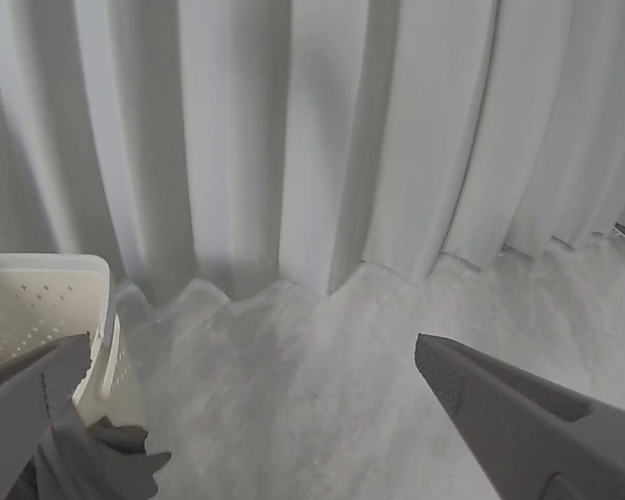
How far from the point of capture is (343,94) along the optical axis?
0.584 meters

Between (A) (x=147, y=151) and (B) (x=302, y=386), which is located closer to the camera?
(A) (x=147, y=151)

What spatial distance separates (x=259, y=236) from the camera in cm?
77.1

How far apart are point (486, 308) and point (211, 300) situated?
0.704m

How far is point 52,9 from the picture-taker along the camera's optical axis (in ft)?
1.285

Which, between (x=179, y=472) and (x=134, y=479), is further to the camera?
(x=179, y=472)

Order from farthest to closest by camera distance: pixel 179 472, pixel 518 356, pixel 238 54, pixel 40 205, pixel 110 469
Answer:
pixel 518 356 > pixel 40 205 > pixel 179 472 > pixel 238 54 > pixel 110 469

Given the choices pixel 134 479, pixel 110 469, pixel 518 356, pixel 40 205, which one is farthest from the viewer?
pixel 518 356

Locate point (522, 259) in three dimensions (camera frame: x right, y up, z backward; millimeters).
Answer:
(664, -56, -1071)

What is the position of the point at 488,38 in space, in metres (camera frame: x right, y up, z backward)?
(0.351, 0.372, -0.558)

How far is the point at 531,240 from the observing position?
3.297 feet

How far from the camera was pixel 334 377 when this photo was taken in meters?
0.740

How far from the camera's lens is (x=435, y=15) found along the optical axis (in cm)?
56.0

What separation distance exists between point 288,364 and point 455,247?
1.832 ft

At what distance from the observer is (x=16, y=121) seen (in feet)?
1.696

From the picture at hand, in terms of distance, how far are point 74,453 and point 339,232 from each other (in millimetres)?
620

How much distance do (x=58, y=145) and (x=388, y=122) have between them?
67.9 cm

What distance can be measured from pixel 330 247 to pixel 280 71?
0.393m

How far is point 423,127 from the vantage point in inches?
27.54

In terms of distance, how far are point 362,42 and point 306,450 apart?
2.332 ft

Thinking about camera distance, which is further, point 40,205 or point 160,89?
point 40,205

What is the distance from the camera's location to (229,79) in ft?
1.700

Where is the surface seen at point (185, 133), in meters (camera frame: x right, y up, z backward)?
(-0.247, 0.224, -0.628)
